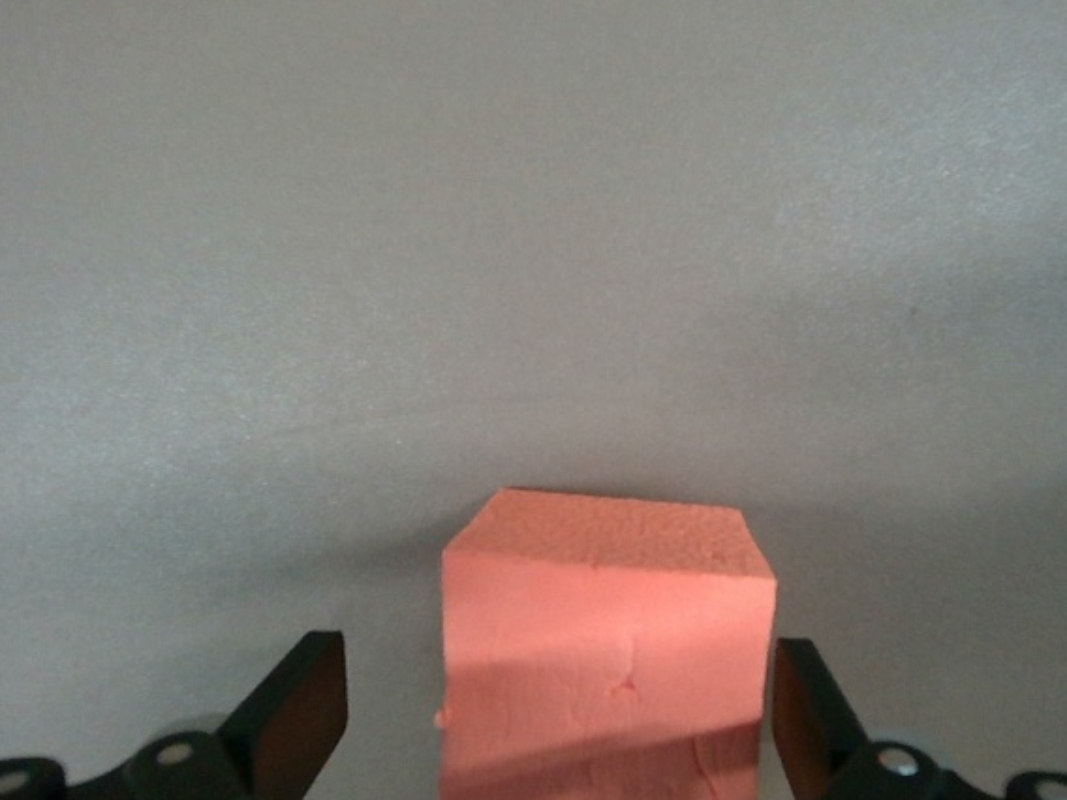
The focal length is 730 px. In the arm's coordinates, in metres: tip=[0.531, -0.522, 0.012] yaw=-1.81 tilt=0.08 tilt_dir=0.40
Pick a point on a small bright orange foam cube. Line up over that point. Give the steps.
Small bright orange foam cube: pixel (607, 669)
Spot straight below the gripper: (561, 679)
Error right in the picture ≈ 0.012 m
Error up in the picture ≈ 0.015 m
Picture right, in the arm's axes = (cos(yaw), sin(yaw)) = (cos(-1.81), sin(-1.81)) = (-0.237, -0.972)
Picture up, in the arm's axes = (-sin(yaw), cos(yaw)) = (0.972, -0.237)
Move = error right × picture right + error up × picture up = 0.012 × (-0.237, -0.972) + 0.015 × (0.972, -0.237) = (0.012, -0.015) m
New position = tip + move = (0.531, -0.522) + (0.012, -0.015) = (0.543, -0.537) m
Length of the move = √(0.012² + (-0.015)²) = 0.019 m
Lined up already (within 0.02 m)? 0.019 < 0.02, so yes
